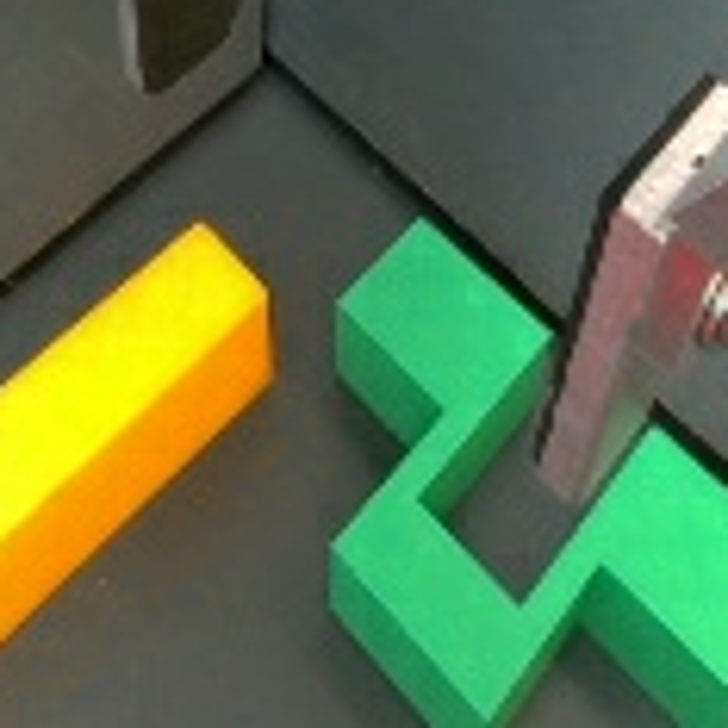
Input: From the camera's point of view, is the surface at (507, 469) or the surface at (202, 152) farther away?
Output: The surface at (202, 152).
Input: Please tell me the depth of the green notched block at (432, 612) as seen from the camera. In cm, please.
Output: About 28.7 centimeters.
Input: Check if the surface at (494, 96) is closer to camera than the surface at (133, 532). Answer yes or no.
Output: No.
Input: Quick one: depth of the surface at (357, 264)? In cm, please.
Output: About 39.2 centimeters.
